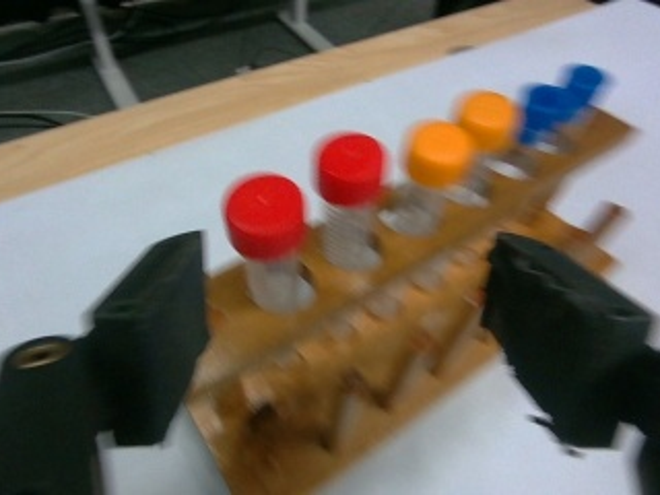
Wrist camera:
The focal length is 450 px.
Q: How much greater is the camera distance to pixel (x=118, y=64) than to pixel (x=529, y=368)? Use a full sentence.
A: Seen from the camera, pixel (x=118, y=64) lies further off than pixel (x=529, y=368) by about 57.5 inches.
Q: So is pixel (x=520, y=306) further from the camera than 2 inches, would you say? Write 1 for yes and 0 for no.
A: 1
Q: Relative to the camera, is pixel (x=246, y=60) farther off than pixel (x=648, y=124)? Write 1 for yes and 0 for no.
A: 1
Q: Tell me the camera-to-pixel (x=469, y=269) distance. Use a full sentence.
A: The camera is separated from pixel (x=469, y=269) by 9.9 inches.
